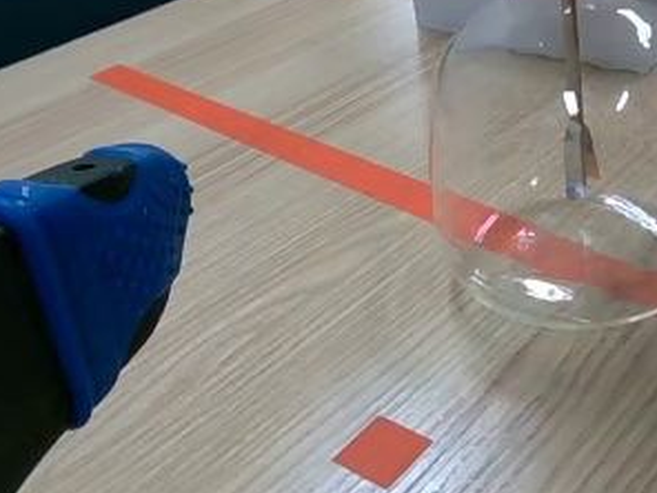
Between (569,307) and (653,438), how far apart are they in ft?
0.138

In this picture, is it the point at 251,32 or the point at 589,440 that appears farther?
the point at 251,32

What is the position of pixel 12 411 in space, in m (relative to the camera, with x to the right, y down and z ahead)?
(-0.029, 0.015, 0.088)

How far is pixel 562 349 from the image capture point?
260 millimetres

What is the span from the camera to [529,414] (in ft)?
0.794

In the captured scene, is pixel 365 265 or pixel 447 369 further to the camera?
pixel 365 265

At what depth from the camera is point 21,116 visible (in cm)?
47.1

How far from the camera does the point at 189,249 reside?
1.122 feet

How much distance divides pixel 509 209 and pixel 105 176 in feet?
0.491

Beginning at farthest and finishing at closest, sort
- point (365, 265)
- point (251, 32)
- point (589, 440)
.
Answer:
point (251, 32), point (365, 265), point (589, 440)

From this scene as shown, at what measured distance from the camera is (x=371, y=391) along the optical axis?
262 mm

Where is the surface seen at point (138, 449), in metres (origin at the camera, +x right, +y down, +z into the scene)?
(-0.053, 0.057, 0.260)

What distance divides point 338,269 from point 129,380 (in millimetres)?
78

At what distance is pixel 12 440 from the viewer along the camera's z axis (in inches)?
3.48

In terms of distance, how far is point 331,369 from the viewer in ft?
0.893

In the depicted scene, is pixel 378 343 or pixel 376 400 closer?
pixel 376 400

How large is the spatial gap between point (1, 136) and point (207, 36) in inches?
5.33

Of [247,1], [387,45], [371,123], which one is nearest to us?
[371,123]

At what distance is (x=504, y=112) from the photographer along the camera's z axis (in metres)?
0.221

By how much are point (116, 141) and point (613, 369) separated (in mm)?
272

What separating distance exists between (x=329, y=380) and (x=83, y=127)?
0.783 feet

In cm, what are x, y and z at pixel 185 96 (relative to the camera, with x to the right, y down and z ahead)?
(-7.2, -7.8, 46.1)

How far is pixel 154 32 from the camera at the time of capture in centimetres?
55.0
